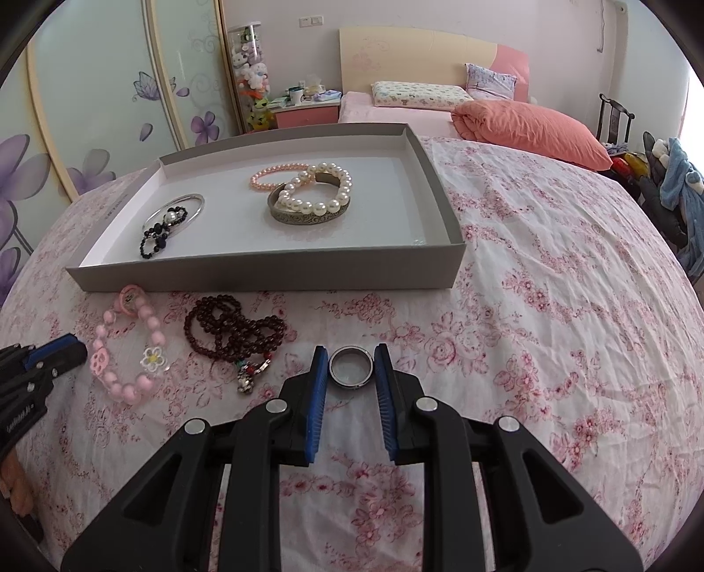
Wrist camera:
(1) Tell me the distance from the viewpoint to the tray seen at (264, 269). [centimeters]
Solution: 13.9cm
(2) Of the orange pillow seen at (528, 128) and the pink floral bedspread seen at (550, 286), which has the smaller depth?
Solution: the pink floral bedspread
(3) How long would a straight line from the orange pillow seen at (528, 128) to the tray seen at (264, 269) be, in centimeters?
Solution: 113.1cm
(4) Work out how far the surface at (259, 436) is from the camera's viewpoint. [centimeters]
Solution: 6.3cm
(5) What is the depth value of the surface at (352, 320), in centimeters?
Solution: 14.4cm
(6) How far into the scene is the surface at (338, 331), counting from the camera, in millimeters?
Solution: 140mm
